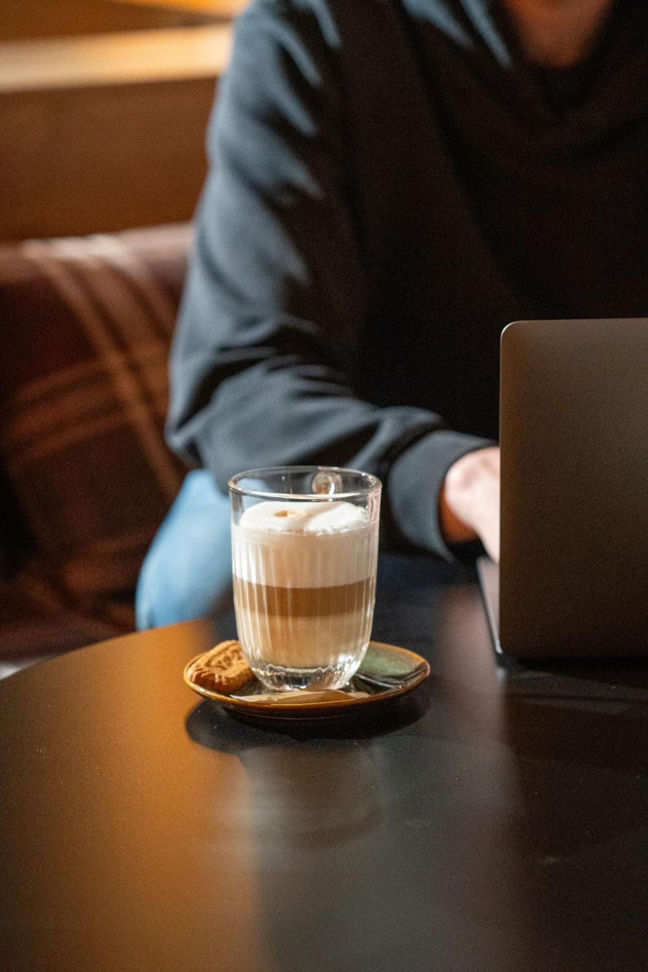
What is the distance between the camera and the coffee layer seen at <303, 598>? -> The distance from the camera to the coffee layer seen at <303, 598> is 94.8 cm.
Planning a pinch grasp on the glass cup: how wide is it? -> The glass cup is approximately 8.2 cm in width.
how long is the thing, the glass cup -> The real-world length of the glass cup comes to approximately 12.8 cm.
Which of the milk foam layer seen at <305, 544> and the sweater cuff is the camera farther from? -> Comparing the sweater cuff and the milk foam layer seen at <305, 544>, the more distant object is the sweater cuff.
